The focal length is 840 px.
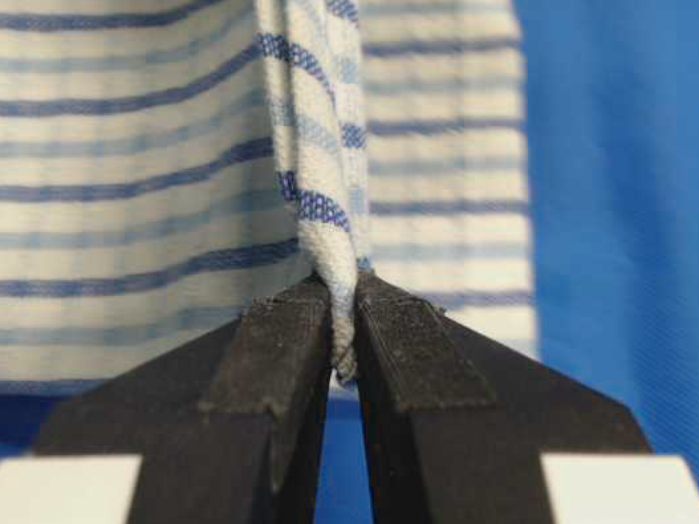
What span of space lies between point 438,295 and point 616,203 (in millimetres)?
59

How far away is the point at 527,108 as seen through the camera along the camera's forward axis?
235 millimetres

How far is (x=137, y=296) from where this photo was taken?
21.3 cm

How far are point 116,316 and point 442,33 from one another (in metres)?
0.119

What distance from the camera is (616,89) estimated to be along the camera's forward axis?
24.4 centimetres

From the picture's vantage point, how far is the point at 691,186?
0.771 feet

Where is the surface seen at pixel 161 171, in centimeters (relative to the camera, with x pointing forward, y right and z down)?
(22.4, -5.0, -2.4)

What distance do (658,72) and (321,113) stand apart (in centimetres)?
12.8

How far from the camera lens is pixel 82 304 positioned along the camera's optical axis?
211 millimetres

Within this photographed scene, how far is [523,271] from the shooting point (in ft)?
0.706

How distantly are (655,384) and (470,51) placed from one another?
0.103 metres

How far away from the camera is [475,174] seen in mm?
225

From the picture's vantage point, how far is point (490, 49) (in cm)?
23.8

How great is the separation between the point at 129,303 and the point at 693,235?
0.151 meters

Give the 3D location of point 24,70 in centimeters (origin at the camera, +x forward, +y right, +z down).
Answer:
(23.2, -9.0, -5.3)

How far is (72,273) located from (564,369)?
128 mm

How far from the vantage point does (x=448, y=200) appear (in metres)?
0.223

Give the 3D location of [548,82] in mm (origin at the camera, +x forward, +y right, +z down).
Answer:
(240, 56, -51)
